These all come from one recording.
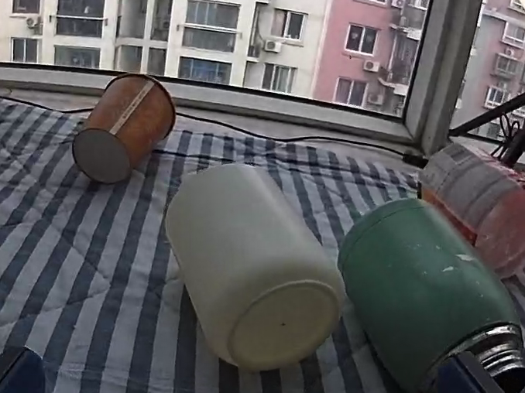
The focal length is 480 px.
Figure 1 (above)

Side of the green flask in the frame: right.
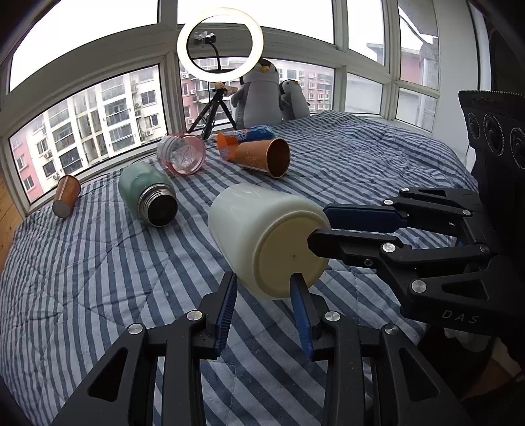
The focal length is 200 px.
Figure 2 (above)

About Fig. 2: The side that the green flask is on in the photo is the left.
